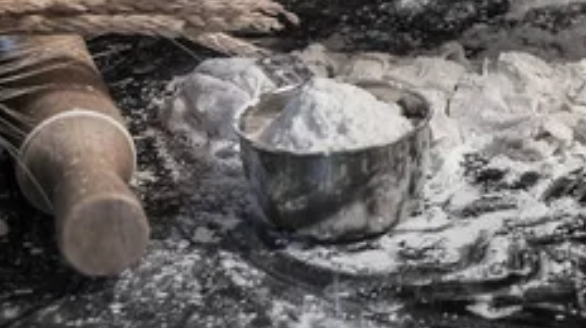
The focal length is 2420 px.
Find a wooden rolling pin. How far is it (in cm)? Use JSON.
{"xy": [79, 160], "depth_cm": 112.9}
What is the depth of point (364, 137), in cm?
116.4
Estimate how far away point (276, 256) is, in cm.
114.8
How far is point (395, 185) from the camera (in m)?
1.17
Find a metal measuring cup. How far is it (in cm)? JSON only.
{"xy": [337, 172], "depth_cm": 115.4}
